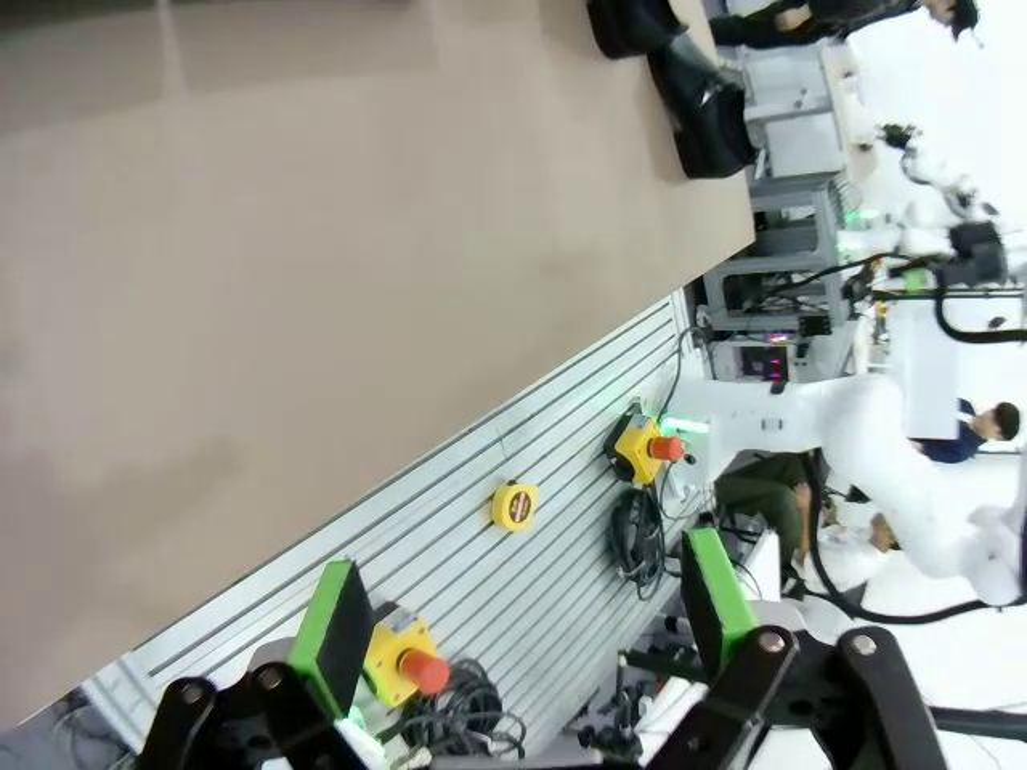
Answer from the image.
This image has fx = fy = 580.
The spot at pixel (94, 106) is 0.0 centimetres above the table.
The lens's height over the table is 34.6 centimetres.
